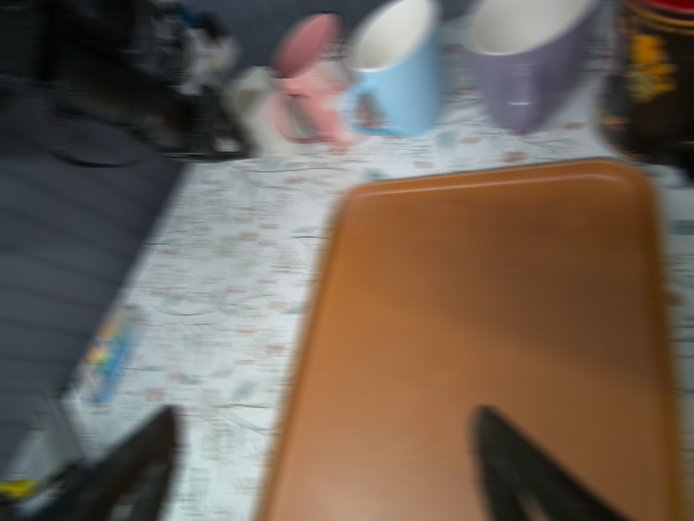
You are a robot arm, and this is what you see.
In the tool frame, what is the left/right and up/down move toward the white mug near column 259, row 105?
3.1 in left, then 3.1 in up
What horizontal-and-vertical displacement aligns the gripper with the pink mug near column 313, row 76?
0.4 in left, then 4.1 in up
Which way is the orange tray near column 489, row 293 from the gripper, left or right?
Right
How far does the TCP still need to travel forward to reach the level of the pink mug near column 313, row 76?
About 11.6 in
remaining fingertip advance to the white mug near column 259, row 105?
About 13.2 in
